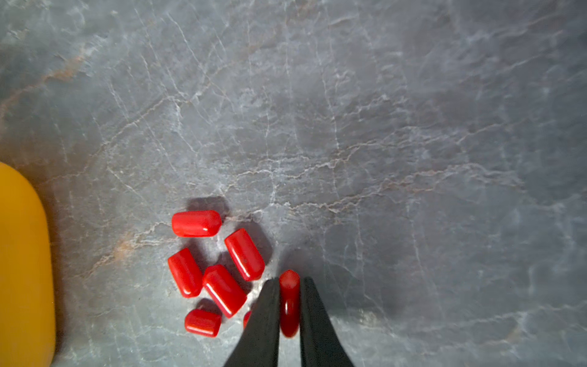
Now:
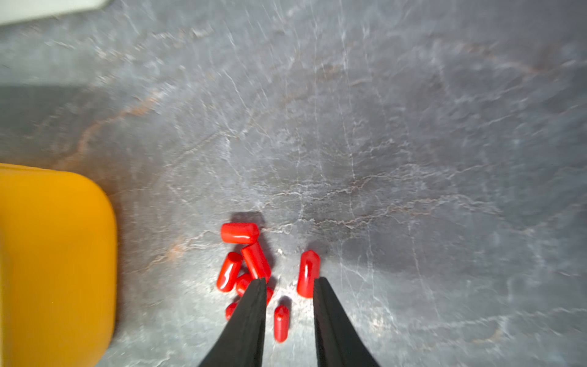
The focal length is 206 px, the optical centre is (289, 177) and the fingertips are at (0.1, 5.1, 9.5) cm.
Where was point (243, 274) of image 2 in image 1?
[206, 274]
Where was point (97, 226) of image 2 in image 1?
[24, 223]
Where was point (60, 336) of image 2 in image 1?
out of view
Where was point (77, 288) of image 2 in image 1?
out of view
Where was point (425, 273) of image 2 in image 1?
[427, 264]
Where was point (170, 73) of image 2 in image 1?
[100, 22]
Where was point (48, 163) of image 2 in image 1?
out of view
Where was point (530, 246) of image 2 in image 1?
[559, 225]
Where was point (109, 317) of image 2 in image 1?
[50, 332]
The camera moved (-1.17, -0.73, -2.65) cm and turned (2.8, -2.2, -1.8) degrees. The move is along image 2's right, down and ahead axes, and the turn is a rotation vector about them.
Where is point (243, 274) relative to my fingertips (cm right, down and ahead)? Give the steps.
Match in image 1: (206, 274)
Lens distortion: small
With the camera's turn undone = (206, 274) rotated by (-2.8, 2.2, 1.8) degrees = (210, 282)
Shift in x = 210 - 243 = -33 px
Pixels from centre = 210 - 289 = -79 px
Depth = (focal length × move right - pixels from centre × move ahead) / shift = (206 × (-1.17) - (-79) × (-2.65)) / (-33) = (-241.02 - 209.35) / (-33) = -450.37 / (-33) = 13.6 cm
Right of the camera ≈ -3.0 cm
Down from the camera ≈ 6.0 cm
Offset = (right, down, depth) - fingertips = (-3.0, 6.0, 13.6) - (0.1, 5.1, 9.5) = (-3.1, 0.9, 4.1) cm
Between the fingers? no
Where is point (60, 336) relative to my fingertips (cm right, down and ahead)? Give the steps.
Match in image 1: out of view, so can't triangulate
Estimated depth ≈ 11.6 cm
Right of the camera ≈ -12.9 cm
Down from the camera ≈ 8.4 cm
Offset = (right, down, depth) - fingertips = (-12.9, 8.4, 11.6) - (0.1, 5.1, 9.5) = (-13.0, 3.3, 2.1) cm
Between the fingers? no
